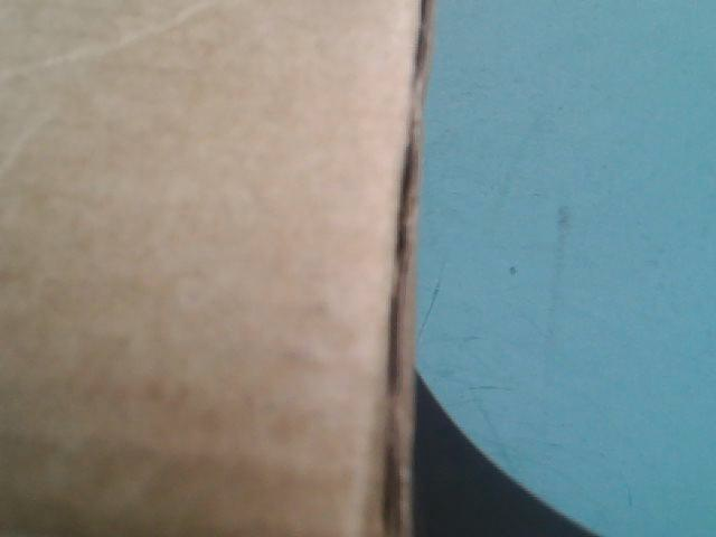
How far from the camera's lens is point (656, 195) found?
273 mm

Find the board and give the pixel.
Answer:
[203,270]

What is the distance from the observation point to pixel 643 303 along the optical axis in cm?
25.7

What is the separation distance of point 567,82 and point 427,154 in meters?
0.086

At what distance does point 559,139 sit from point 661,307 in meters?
0.093

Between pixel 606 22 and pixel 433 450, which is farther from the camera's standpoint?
pixel 606 22

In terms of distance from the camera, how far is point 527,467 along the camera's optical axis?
0.764 ft

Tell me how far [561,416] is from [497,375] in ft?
0.103

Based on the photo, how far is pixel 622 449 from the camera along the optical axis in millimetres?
237

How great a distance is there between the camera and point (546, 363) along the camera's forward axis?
246 mm

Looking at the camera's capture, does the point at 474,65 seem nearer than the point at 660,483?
No

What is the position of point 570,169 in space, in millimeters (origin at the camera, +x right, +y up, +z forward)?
(105, 36, 274)

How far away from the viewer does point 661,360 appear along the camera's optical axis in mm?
250

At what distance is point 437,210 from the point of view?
263 mm

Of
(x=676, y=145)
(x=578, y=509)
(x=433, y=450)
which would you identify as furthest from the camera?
(x=676, y=145)

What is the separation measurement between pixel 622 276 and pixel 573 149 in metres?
0.067

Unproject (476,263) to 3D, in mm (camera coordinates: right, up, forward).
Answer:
(55, -10, 257)

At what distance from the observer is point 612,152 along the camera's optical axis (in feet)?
0.913
